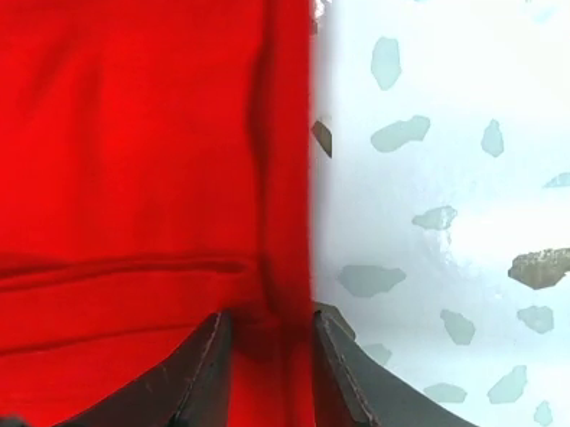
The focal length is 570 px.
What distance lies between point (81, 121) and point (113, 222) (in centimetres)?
2.6

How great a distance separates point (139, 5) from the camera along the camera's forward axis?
128 mm

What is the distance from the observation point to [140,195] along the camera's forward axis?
14.1cm

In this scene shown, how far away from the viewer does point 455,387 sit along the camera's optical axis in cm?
15.7

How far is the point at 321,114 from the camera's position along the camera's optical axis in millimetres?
139

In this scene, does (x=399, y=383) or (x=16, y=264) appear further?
(x=16, y=264)

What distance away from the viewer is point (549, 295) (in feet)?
0.475

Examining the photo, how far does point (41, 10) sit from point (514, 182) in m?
0.117

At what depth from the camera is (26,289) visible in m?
0.152

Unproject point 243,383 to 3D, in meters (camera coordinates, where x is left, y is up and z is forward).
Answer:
(0.011, -0.046, 0.152)

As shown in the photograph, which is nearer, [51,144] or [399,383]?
[399,383]

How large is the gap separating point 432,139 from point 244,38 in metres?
0.050

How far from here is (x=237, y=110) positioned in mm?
133

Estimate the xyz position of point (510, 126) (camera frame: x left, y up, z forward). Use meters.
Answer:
(-0.052, 0.020, 0.134)

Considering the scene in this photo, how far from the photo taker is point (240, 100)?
0.132 m

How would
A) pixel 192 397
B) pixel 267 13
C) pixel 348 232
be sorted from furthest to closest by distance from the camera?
pixel 348 232 → pixel 267 13 → pixel 192 397

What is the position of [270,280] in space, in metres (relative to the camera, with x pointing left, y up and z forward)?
(0.004, -0.017, 0.143)

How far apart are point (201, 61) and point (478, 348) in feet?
0.337

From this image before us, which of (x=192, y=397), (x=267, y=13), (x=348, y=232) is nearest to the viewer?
(x=192, y=397)

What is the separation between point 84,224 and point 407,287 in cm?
8.6

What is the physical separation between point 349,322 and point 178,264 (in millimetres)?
49

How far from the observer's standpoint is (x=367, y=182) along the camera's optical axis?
0.469 feet

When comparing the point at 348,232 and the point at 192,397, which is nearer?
the point at 192,397
